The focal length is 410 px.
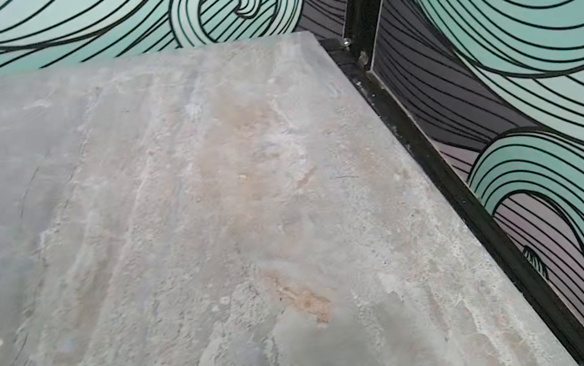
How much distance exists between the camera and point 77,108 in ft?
1.338

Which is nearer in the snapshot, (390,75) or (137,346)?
(137,346)

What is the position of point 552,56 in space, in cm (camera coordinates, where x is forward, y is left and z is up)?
(30.2, -20.3, 9.3)

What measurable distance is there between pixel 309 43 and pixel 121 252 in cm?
30.2

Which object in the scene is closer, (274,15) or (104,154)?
(104,154)

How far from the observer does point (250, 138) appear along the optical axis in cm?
38.8

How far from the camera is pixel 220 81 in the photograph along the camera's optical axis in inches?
17.41

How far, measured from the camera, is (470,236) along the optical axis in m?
0.312

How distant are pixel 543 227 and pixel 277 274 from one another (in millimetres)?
238

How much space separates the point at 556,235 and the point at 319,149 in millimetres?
221

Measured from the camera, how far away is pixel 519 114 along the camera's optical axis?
340mm

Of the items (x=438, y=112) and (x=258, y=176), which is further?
(x=438, y=112)

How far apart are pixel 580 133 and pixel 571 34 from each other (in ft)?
0.222

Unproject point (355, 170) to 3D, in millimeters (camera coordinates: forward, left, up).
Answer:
(361, -58, 9)

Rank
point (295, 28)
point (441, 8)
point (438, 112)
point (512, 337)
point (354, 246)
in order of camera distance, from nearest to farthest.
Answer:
point (512, 337)
point (354, 246)
point (441, 8)
point (438, 112)
point (295, 28)

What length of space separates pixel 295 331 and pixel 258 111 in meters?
0.214

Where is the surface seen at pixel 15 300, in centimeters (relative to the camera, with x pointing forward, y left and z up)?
(28.3, 16.0, -6.8)

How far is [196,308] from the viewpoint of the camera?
0.903 feet

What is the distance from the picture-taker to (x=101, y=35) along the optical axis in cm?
46.5

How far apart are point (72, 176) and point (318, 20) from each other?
0.317 meters

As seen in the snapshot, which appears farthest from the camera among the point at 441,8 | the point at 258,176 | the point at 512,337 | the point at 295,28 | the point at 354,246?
the point at 295,28

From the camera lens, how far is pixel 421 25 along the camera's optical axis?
0.443 meters

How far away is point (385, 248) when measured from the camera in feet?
1.003
